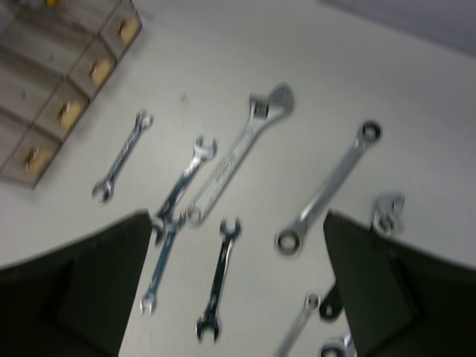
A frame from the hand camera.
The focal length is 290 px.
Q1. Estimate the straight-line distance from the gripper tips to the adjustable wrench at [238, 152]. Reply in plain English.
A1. The fingertips are 27.7 cm from the adjustable wrench at [238, 152].

